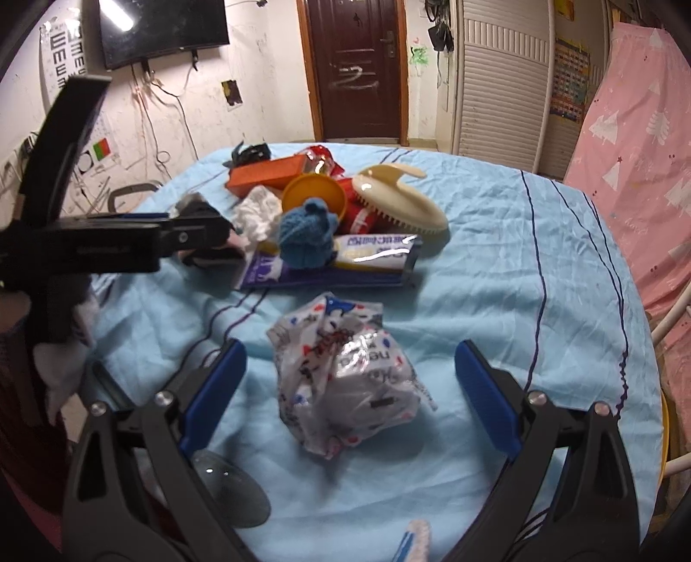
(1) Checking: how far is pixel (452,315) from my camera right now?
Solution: 13.6 cm
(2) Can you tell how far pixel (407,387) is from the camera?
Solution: 9.0 cm
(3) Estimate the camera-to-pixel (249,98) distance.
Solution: 157.9 cm
